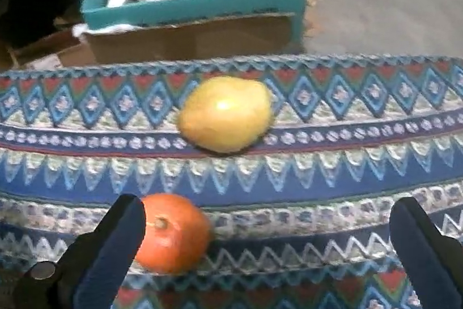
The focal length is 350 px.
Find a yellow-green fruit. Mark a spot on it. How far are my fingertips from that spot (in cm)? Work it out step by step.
Where the fingertips would meet: at (269, 204), depth ≈ 12.9 cm
Yellow-green fruit: at (226, 113), depth ≈ 27.7 cm
Ahead = object depth - fingertip depth = 27.7 - 12.9 = 14.8 cm
Right of the fingertips ≈ -3.3 cm
Down from the fingertips ≈ -3.2 cm
Total distance = sqrt(ahead^2 + right^2 + down^2) = sqrt(14.8^2 + (-3.3)^2 + (-3.2)^2) = 15.5 cm
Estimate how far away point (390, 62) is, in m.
0.362
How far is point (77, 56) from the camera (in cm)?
68.2
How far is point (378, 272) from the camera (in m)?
0.254
